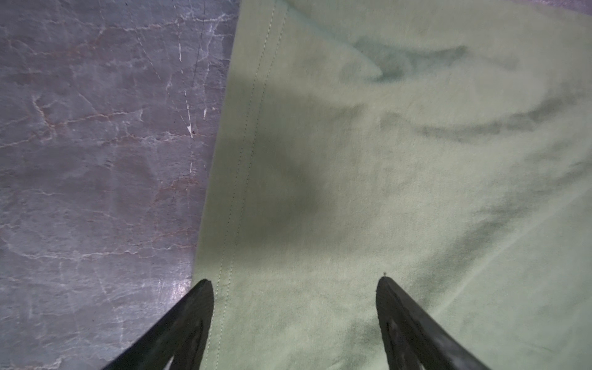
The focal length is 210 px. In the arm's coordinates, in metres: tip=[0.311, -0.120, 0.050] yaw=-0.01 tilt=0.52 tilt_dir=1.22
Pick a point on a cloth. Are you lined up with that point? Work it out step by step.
Cloth: pixel (404, 152)
Going straight down, the gripper lands at: (282, 265)
Offset right in the image ≈ 0.077 m
Offset up in the image ≈ 0.068 m
Image right, in the arm's axes = (cos(yaw), sin(yaw)) = (cos(-0.01), sin(-0.01)) = (1.000, -0.010)
Image up, in the arm's axes = (-sin(yaw), cos(yaw)) = (0.010, 1.000)
Move = offset right × image right + offset up × image up = 0.077 × (1.000, -0.010) + 0.068 × (0.010, 1.000) = (0.078, 0.067) m
New position = tip + move = (0.311, -0.120) + (0.078, 0.067) = (0.389, -0.053) m
Length of the move = √(0.078² + 0.067²) = 0.103 m
Lined up (within 0.02 m)? 0.103 ≥ 0.02, so no
